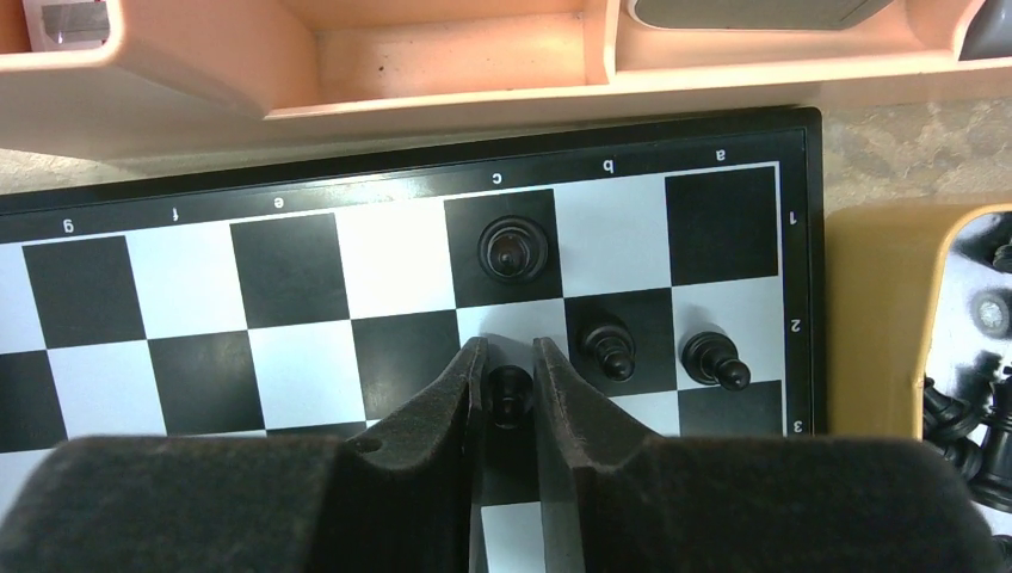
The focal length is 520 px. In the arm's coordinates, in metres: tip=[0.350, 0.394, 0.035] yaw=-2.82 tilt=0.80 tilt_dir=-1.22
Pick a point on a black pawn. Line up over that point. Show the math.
Black pawn: pixel (715, 367)
Where the gripper would land: (510, 345)
Offset right in the image ≈ 0.055 m
Offset up in the image ≈ -0.003 m
Image right, in the arm's axes = (cos(yaw), sin(yaw)) = (cos(-2.82), sin(-2.82)) = (-0.949, -0.316)
Image up, in the arm's axes = (-sin(yaw), cos(yaw)) = (0.316, -0.949)
Move = offset right × image right + offset up × image up = 0.055 × (-0.949, -0.316) + (-0.003) × (0.316, -0.949) = (-0.053, -0.015) m
Goal = tip + move = (0.350, 0.394) + (-0.053, -0.015) = (0.297, 0.379) m
Distance to move = √((-0.053)² + (-0.015)²) = 0.055 m
Already lined up (within 0.02 m)? 0.055 ≥ 0.02, so no
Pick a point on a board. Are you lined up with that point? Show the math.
Board: pixel (244, 303)
Where the gripper would land: (510, 345)
Offset right in the image ≈ -0.079 m
Offset up in the image ≈ 0.013 m
Image right, in the arm's axes = (cos(yaw), sin(yaw)) = (cos(-2.82), sin(-2.82)) = (-0.949, -0.316)
Image up, in the arm's axes = (-sin(yaw), cos(yaw)) = (0.316, -0.949)
Move = offset right × image right + offset up × image up = -0.079 × (-0.949, -0.316) + 0.013 × (0.316, -0.949) = (0.079, 0.013) m
Goal = tip + move = (0.350, 0.394) + (0.079, 0.013) = (0.429, 0.407) m
Distance to move = √(0.079² + 0.013²) = 0.080 m
Lined up (within 0.02 m)? 0.080 ≥ 0.02, so no
